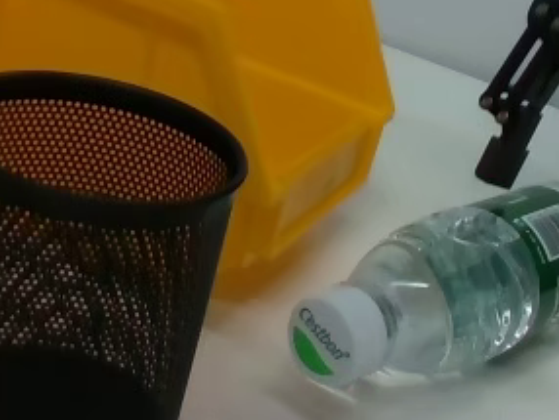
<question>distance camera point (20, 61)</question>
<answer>Looks like 45.4 centimeters.</answer>
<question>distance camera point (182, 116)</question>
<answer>Looks like 36.0 centimeters.</answer>
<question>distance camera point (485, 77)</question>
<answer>Looks like 86.5 centimeters.</answer>
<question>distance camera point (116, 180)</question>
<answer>Looks like 37.1 centimeters.</answer>
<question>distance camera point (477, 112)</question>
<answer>Looks like 77.5 centimeters.</answer>
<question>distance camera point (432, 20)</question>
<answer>Looks like 86.7 centimeters.</answer>
